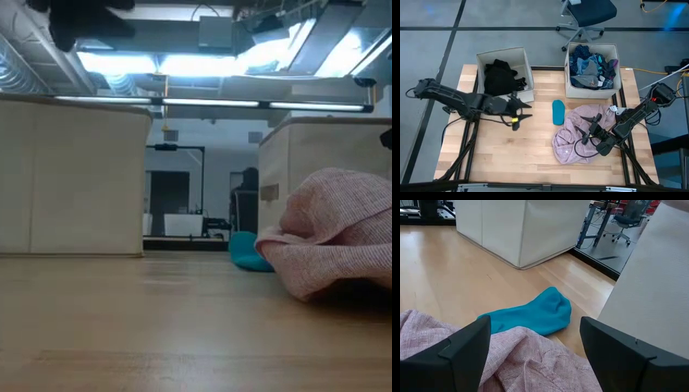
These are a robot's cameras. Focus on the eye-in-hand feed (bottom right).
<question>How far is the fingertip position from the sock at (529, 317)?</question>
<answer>approx 18 cm</answer>
